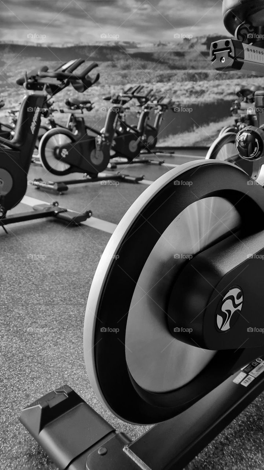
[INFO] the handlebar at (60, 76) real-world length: 1.6 ft
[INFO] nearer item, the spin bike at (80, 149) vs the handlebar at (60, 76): the handlebar
